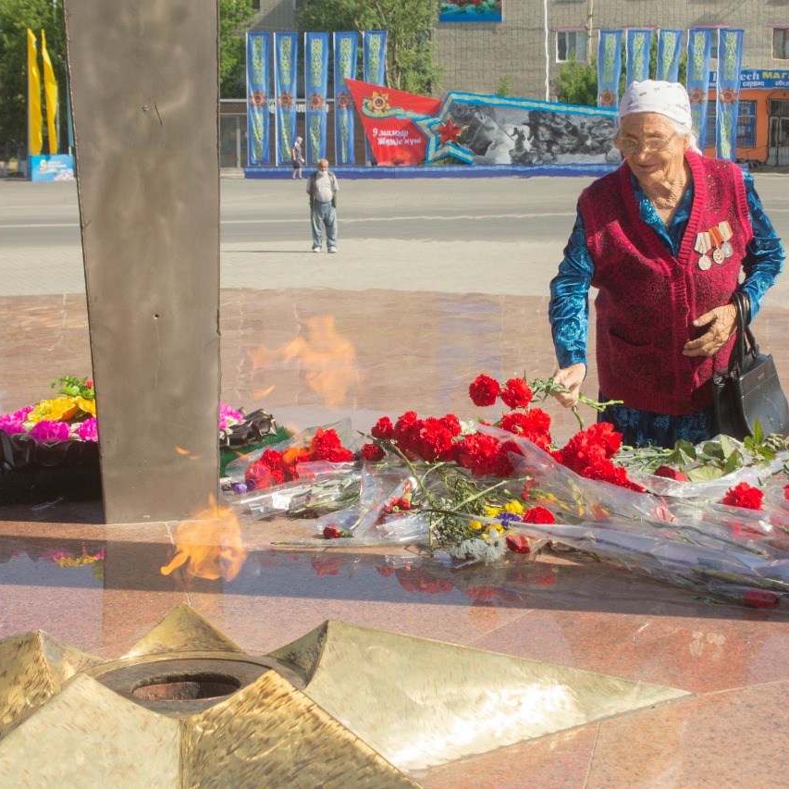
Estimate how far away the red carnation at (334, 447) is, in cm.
455.9
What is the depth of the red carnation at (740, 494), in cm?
369.9
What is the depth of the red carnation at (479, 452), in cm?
397.9
